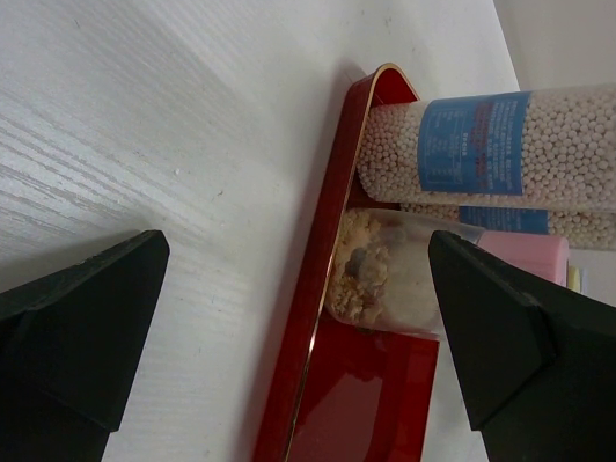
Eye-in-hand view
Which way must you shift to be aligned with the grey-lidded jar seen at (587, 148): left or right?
right
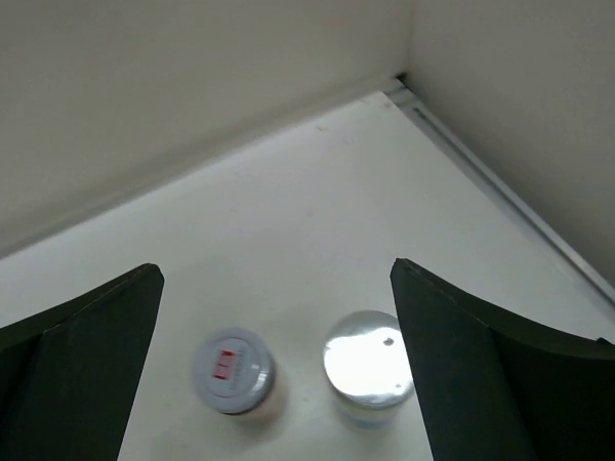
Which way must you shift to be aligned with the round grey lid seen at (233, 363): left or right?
left
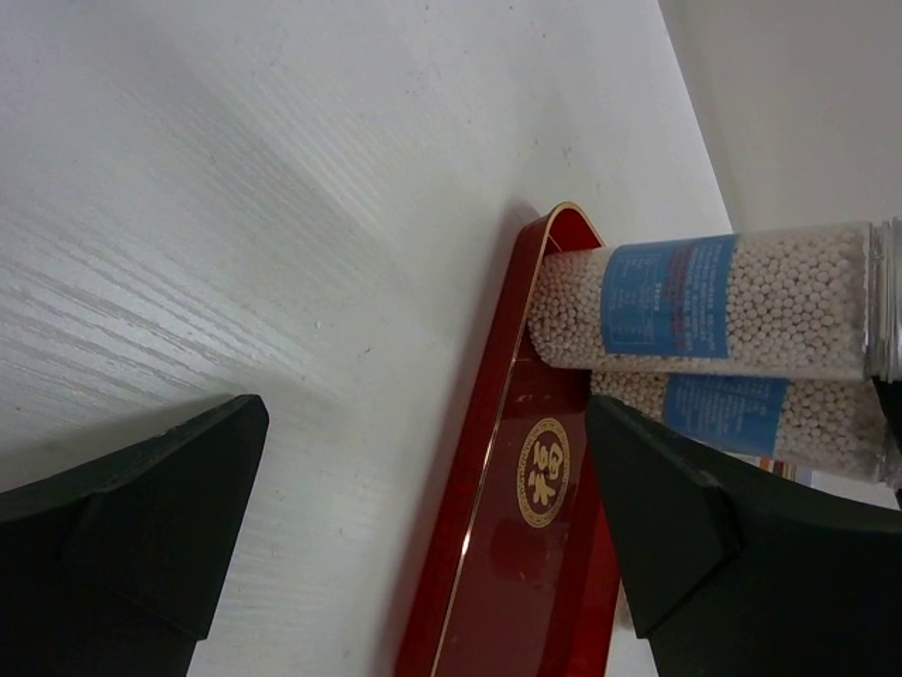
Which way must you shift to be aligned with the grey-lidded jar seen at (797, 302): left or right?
right
